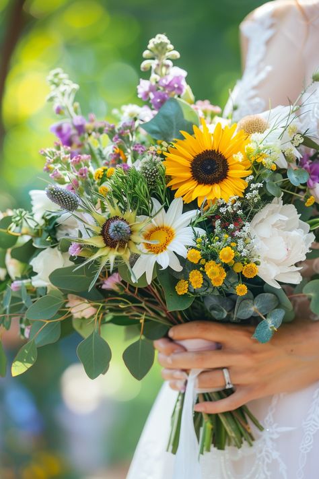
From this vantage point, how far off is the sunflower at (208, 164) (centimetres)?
75.4 centimetres

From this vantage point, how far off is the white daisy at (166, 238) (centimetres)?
74.2 centimetres

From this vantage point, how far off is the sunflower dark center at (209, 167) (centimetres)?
75.2 centimetres

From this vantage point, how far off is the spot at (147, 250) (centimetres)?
73.8 centimetres

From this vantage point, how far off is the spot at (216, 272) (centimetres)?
72.5 centimetres

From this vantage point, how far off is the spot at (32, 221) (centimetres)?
86.2 centimetres

